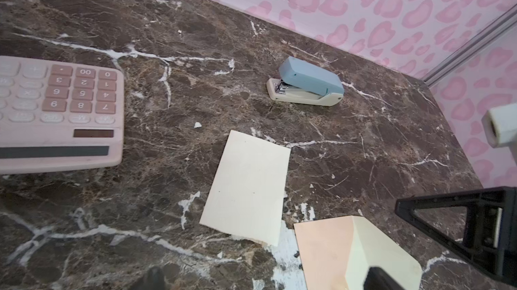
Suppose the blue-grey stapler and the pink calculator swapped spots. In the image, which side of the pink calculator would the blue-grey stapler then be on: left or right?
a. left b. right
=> a. left
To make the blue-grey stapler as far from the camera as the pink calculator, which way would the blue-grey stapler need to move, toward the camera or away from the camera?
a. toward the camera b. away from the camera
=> a. toward the camera
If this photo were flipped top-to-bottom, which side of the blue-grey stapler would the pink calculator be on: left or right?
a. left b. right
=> a. left
